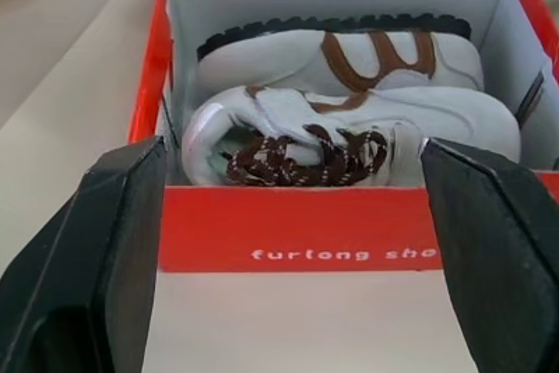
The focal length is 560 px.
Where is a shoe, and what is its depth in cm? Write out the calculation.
Pixel: (257, 136)
Edge pixels: (183, 136), (519, 136)
Size in the image = 519 - 183 = 336 px
True size ≈ 14.0 cm
Distance = focal length × true size / size in the image = 560 × 14.0 / 336 = 23.3 cm
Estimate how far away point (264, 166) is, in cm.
22.7
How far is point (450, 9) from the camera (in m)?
0.293
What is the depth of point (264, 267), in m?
0.257
